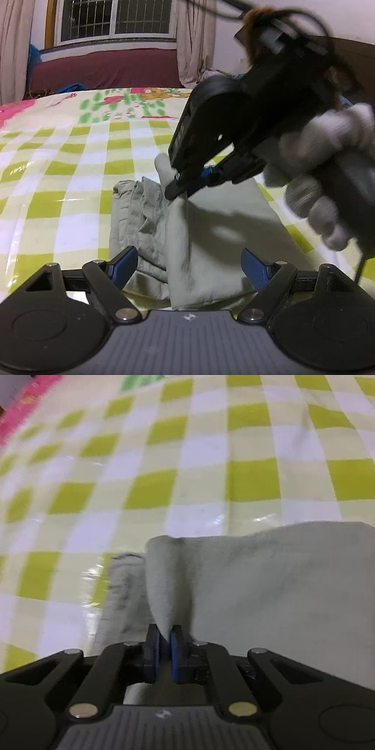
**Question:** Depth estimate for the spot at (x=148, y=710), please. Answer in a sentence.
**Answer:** It's 0.060 m away.

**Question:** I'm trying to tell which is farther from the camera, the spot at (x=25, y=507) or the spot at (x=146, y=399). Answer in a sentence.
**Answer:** The spot at (x=146, y=399) is further.

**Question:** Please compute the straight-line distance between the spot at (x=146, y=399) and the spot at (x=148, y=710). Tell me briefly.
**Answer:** ~0.466 m

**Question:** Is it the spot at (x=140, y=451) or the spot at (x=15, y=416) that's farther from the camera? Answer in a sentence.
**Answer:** It's the spot at (x=15, y=416).

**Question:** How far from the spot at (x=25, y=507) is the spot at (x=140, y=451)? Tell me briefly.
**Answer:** Just about 0.184 m.

